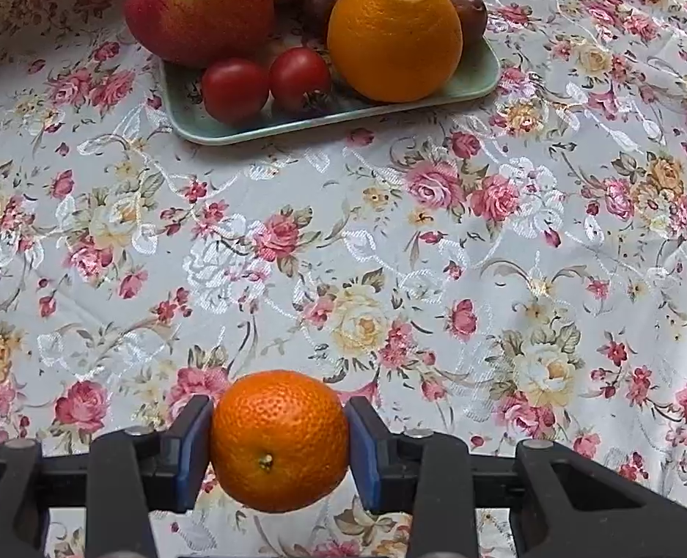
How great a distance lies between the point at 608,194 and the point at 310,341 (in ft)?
0.56

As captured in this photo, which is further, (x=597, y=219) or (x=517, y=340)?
(x=597, y=219)

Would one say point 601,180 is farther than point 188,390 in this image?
Yes

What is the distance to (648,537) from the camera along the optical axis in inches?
2.30

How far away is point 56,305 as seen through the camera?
0.726 feet

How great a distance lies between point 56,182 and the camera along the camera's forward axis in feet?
0.81

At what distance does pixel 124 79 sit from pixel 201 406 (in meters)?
0.23

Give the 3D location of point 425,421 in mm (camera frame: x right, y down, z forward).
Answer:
(34, 57, 214)

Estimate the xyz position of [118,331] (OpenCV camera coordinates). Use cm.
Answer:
(-9.6, 2.3, 21.9)

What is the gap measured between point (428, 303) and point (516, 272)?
0.04 m

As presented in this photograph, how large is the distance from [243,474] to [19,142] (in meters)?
0.24

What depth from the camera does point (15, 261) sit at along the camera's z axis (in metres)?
0.23

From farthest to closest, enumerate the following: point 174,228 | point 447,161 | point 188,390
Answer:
point 447,161, point 174,228, point 188,390

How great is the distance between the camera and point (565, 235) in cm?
25.0

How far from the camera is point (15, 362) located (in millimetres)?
209

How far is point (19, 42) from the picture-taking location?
0.28 metres

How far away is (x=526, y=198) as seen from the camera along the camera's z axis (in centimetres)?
25.7
